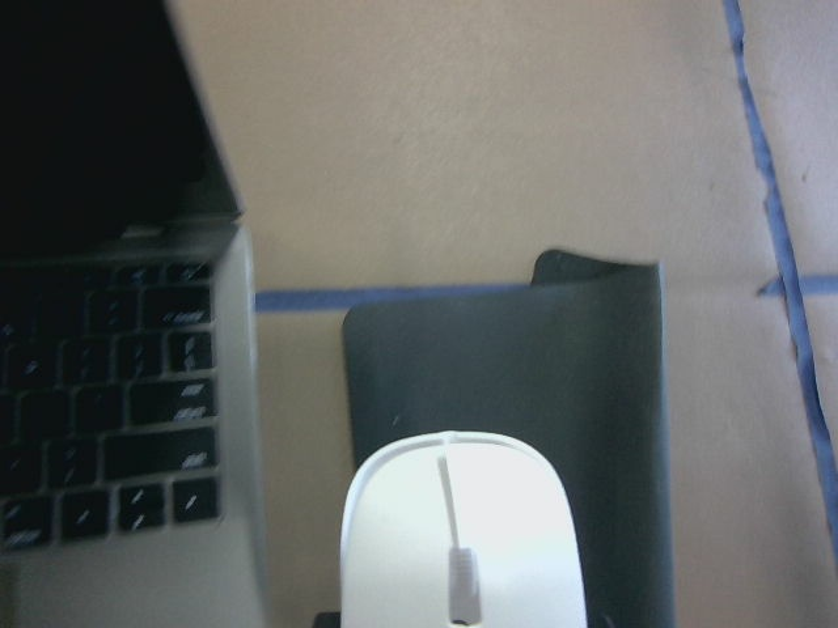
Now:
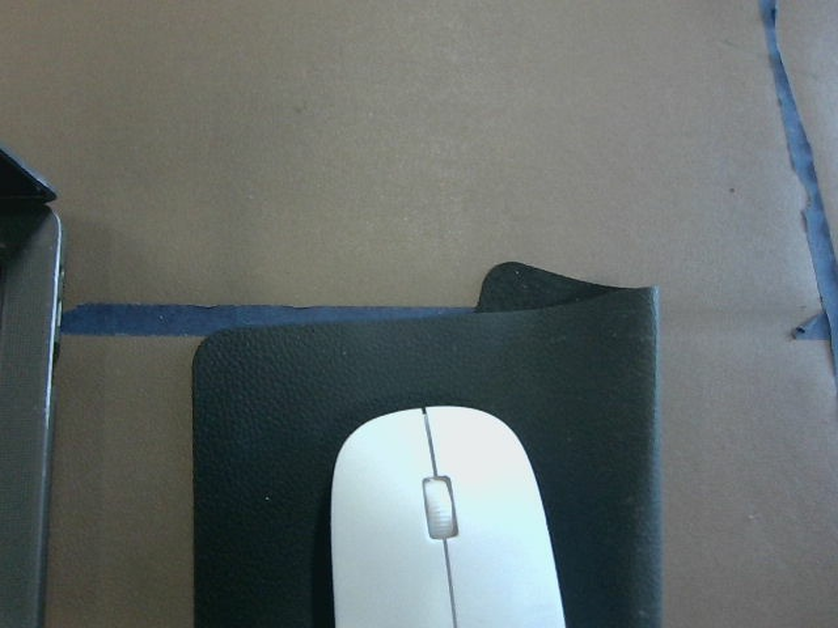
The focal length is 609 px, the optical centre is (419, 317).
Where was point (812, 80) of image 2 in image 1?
[772, 97]
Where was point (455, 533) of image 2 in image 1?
moved
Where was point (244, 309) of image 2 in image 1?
[371, 290]
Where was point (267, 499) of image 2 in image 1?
[401, 418]
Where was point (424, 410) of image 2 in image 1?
moved
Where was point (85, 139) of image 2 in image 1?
[247, 170]
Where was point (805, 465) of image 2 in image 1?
[767, 385]
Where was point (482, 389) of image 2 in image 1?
[540, 339]
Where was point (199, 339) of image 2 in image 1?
[343, 312]
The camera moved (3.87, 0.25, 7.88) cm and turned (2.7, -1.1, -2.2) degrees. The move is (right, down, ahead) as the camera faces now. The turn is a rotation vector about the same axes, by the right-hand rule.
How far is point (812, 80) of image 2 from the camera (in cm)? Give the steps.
Same point in image 1: (772, 97)
Lens distortion: small
With the camera's turn undone = (772, 97) rotated by (-2.7, 1.1, 2.2) degrees = (790, 140)
Parallax in y = 140 - 80 = 60 px
Pixels from centre = 140 - 317 = -177 px
Depth = (focal length * move down - pixels from centre * move ahead) / parallax = (609 * 0.25 - (-177) * 7.88) / 60 = (152.25 - (-1394.76)) / 60 = 1547.01 / 60 = 25.8 cm
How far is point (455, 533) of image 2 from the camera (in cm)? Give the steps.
Same point in image 1: it moved, so can't triangulate
Estimated depth ≈ 15.5 cm
